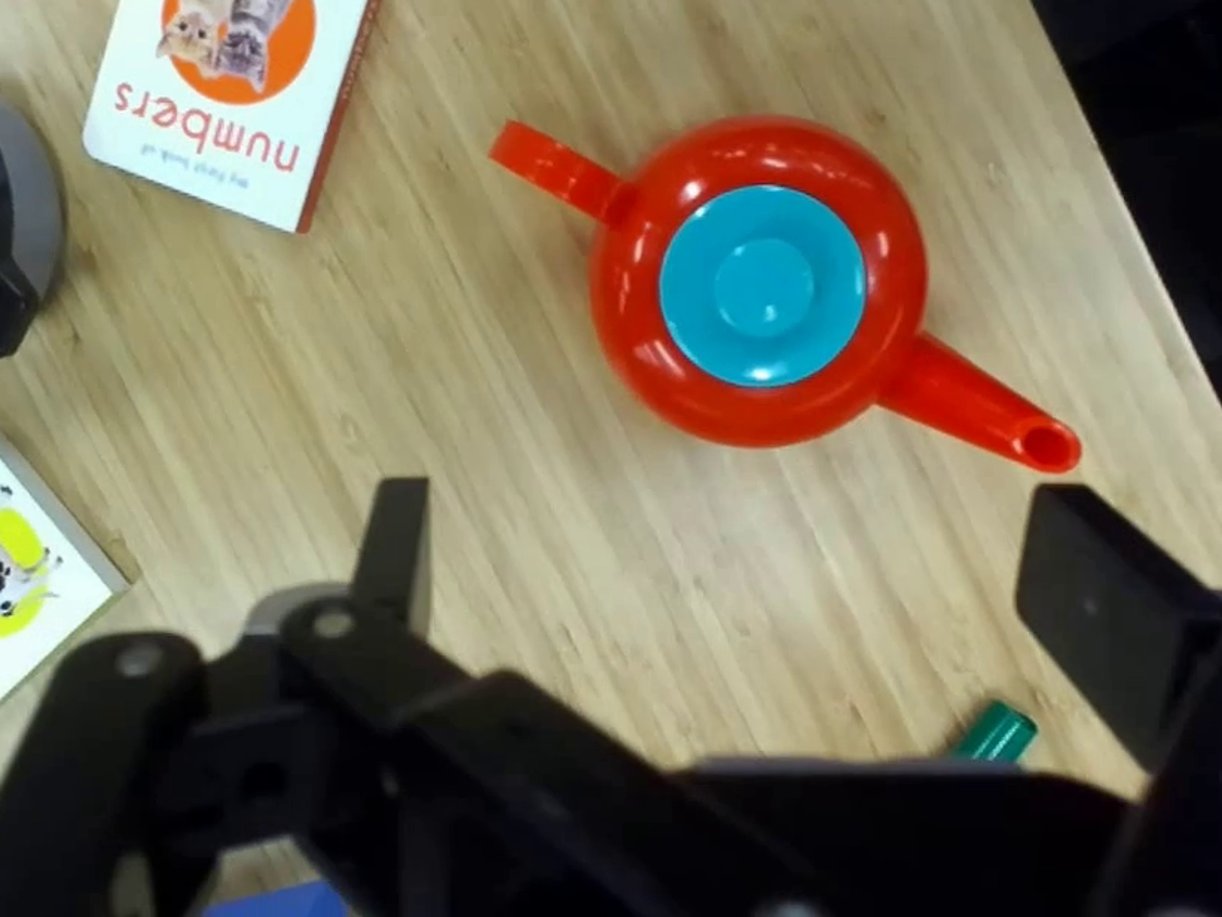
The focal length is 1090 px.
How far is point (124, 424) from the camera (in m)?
0.442
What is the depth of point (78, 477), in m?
0.448
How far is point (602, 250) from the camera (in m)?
0.330
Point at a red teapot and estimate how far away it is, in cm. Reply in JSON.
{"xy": [757, 265], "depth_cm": 30.3}
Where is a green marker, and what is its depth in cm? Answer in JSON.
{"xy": [1001, 733], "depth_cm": 38.4}
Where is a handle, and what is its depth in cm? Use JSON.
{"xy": [525, 149], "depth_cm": 32.0}
